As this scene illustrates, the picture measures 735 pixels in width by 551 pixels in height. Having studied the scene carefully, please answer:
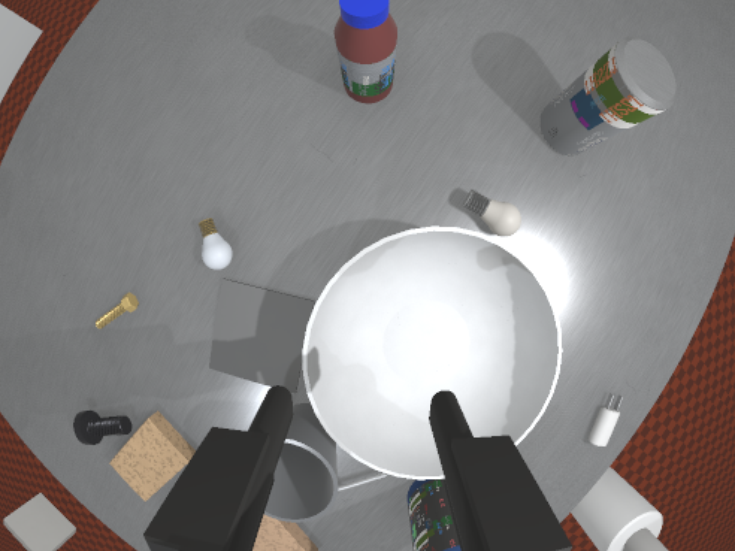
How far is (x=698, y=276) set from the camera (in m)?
0.295

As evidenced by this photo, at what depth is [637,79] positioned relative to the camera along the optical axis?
0.160 metres

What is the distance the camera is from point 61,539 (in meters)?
1.156

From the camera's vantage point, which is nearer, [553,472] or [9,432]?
[553,472]

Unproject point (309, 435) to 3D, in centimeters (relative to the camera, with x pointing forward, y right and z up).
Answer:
(23.8, -4.0, -11.0)

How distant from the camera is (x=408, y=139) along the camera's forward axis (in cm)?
29.7

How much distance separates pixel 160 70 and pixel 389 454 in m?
0.415

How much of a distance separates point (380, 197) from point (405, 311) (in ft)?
0.311

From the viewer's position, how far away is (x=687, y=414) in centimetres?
119.2

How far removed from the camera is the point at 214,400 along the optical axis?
311mm

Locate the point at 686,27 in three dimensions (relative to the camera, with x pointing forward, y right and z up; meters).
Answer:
(0.279, 0.418, 0.326)

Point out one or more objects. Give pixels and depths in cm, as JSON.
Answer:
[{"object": "can", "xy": [610, 97], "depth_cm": 18.5}, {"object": "bowl", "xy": [428, 344], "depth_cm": 30.0}, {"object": "tile", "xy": [260, 335], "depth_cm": 30.4}, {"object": "bulb", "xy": [495, 214], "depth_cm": 27.4}, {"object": "bottle", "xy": [432, 524], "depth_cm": 23.5}, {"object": "cup", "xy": [304, 471], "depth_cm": 28.0}]

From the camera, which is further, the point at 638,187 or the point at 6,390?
the point at 6,390

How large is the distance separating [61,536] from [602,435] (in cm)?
244.9

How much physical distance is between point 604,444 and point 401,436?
0.208m

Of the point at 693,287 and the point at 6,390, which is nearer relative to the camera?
the point at 693,287

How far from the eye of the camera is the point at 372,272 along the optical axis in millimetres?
273

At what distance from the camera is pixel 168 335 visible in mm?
310
